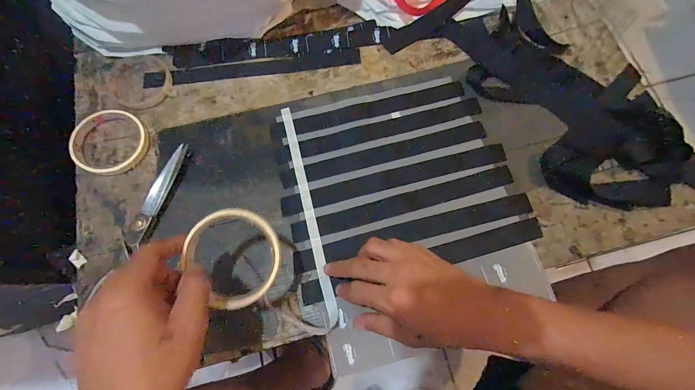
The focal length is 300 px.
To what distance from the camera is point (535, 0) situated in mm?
449

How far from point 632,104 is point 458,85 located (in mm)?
224

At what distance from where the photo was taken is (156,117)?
1.347 feet

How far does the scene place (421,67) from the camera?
43.9 cm

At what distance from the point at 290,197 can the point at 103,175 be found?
24.1 cm

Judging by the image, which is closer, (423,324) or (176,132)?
(423,324)

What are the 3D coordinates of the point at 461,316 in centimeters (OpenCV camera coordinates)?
(10.5, 11.2, 27.2)

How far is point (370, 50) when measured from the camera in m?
0.446

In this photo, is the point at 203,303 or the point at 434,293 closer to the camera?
the point at 203,303

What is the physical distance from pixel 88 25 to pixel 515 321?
0.633 m

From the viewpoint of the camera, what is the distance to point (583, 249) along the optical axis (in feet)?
1.131

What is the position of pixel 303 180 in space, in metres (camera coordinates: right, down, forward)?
(-0.058, -0.019, 0.385)

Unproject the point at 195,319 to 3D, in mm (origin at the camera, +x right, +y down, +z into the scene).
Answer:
(-116, 95, 225)

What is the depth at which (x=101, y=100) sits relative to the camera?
41.3cm

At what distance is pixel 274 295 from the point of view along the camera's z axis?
1.100 feet

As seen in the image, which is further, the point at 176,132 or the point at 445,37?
the point at 445,37

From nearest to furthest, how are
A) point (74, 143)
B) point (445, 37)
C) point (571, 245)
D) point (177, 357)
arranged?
point (177, 357) < point (571, 245) < point (74, 143) < point (445, 37)

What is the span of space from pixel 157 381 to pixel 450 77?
46.5 cm

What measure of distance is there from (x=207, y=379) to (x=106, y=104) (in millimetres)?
545

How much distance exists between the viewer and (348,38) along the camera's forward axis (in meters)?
0.450

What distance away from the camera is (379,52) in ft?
1.469

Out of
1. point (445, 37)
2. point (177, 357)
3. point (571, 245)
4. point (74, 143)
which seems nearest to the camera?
point (177, 357)

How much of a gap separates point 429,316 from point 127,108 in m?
0.466
